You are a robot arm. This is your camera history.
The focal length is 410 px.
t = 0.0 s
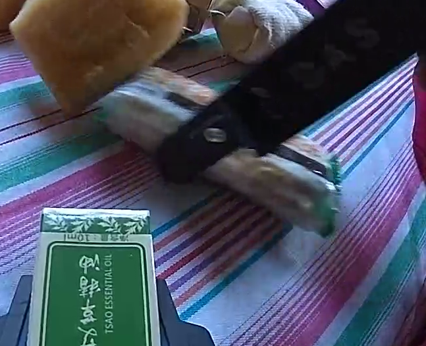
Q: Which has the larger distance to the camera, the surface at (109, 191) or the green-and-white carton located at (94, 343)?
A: the surface at (109, 191)
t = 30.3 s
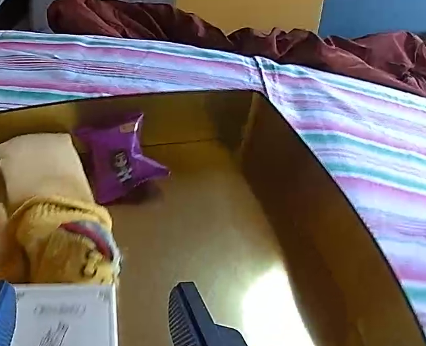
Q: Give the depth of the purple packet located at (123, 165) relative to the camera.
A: 29.0cm
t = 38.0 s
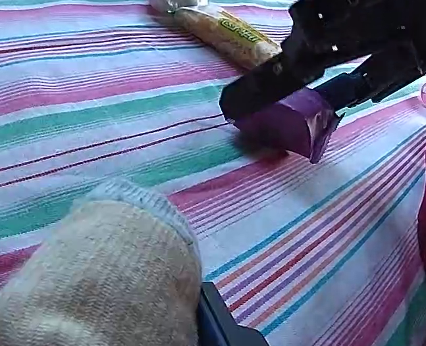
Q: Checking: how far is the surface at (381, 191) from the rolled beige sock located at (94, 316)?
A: 23.8cm
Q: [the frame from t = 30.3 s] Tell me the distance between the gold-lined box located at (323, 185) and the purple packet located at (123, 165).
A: 14.6cm
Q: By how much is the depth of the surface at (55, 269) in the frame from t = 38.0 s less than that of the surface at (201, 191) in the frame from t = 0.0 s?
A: 8.5cm
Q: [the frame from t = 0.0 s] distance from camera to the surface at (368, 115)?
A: 27.3cm
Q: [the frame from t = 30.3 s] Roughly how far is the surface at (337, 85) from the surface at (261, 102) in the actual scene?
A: 22.7cm
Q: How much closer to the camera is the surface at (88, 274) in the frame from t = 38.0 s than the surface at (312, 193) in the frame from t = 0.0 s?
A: 6.9cm
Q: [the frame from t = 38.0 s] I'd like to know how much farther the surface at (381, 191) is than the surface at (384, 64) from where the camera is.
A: 4.6cm
